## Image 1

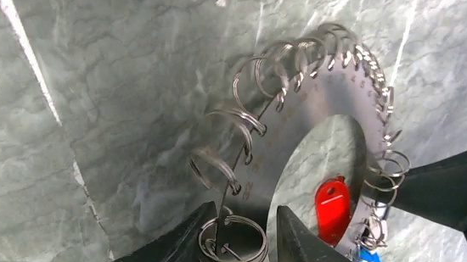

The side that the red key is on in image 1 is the right.
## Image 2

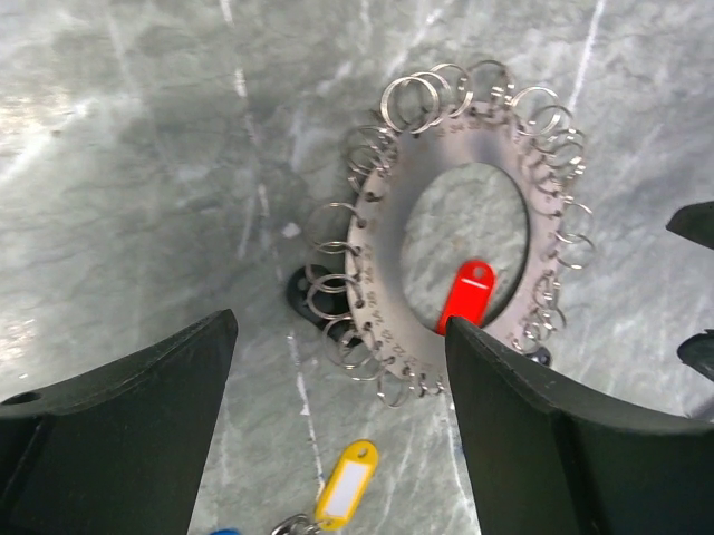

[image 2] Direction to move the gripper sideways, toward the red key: right.
